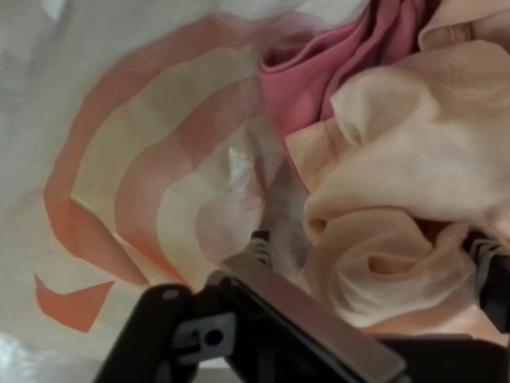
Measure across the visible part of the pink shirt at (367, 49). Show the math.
Actual span ≈ 7.2 cm
Edge pixels: (264, 100), (429, 19)
Span in pixels = sqrt((429 - 264)^2 + (100 - 19)^2) = 184 px
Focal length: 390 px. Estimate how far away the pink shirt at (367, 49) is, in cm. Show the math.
Distance from the camera = focal length * actual span / span in pixels = 390 * 7.2 / 184 = 15.3 cm
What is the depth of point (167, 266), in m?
0.241
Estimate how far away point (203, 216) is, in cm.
22.0
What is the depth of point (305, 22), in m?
0.140
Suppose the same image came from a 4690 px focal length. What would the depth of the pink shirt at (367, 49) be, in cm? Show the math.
Distance from the camera = focal length * actual span / span in pixels = 4690 * 7.2 / 184 = 183.5 cm
